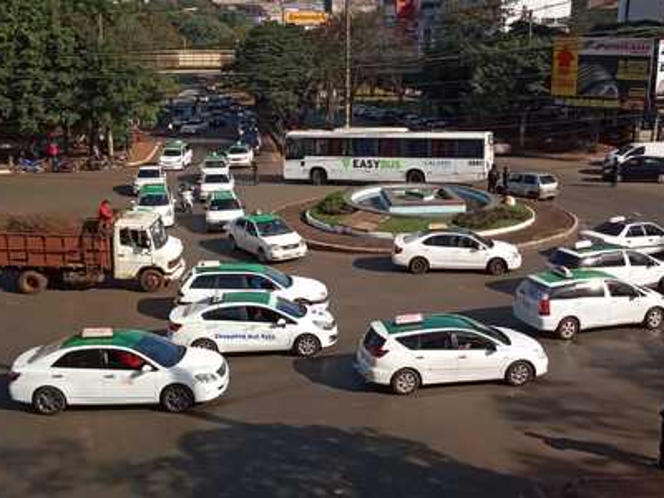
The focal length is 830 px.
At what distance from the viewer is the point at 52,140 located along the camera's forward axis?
56.6 meters

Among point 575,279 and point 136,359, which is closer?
point 136,359

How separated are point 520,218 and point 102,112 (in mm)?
30239

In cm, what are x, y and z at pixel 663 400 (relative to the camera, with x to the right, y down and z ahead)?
(618, 284, 1528)

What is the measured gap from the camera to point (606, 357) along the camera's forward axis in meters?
17.6

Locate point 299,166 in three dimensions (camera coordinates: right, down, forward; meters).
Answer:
(-1.65, -4.23, 43.00)

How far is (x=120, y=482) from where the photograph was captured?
12.4 m

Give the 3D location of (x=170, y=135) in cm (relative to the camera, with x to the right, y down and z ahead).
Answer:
(-1471, -1036, 7667)

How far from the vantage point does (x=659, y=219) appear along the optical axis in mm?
32782

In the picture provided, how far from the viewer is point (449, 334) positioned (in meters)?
15.8

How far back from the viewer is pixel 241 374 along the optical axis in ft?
55.6

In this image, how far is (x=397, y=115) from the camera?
79.5 metres

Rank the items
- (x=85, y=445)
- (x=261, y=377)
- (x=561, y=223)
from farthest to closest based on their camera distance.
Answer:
(x=561, y=223)
(x=261, y=377)
(x=85, y=445)

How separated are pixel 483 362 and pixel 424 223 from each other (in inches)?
588

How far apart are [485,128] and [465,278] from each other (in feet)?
122

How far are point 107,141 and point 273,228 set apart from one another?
33.8 meters

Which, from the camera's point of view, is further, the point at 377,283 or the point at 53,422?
the point at 377,283

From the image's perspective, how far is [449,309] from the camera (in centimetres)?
2126

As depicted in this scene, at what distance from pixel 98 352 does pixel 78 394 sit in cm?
80

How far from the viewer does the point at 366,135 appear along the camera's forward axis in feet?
137

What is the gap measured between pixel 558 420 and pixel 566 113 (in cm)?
4573

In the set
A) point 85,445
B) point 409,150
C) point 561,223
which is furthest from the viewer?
point 409,150

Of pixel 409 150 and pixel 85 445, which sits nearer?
pixel 85 445
